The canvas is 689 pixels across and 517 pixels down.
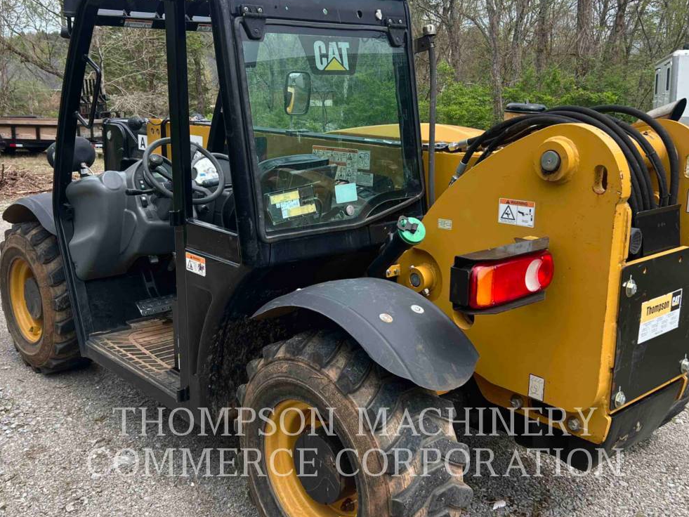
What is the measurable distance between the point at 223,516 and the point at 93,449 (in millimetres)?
948

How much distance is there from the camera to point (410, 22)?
2.96 metres

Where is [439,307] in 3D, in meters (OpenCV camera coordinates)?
(0.36, 0.18, 2.56)

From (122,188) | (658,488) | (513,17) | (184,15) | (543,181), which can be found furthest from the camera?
(513,17)

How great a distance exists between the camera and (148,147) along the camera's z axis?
3052mm

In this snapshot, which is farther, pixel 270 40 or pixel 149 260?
pixel 149 260

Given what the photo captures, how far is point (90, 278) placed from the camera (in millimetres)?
3859

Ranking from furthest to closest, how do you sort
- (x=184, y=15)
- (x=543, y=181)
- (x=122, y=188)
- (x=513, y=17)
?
(x=513, y=17) → (x=122, y=188) → (x=184, y=15) → (x=543, y=181)

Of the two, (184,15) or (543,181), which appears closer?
(543,181)

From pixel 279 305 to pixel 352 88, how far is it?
962 mm

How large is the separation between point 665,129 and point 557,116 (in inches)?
18.2

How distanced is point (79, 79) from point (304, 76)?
4.88ft

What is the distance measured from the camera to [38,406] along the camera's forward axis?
155 inches

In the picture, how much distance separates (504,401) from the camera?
2557 mm

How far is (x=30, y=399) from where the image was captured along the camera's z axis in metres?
4.01

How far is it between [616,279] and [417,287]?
2.50 ft

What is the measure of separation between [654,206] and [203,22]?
7.40 ft

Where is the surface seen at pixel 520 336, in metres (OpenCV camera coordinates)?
(0.60, 0.27, 2.32)

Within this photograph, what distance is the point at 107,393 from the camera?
4.07 metres

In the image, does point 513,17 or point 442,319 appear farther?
point 513,17

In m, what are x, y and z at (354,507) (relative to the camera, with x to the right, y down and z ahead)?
(0.04, 0.91, 2.51)

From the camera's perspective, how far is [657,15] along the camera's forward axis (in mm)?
24044

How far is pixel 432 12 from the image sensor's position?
787 inches
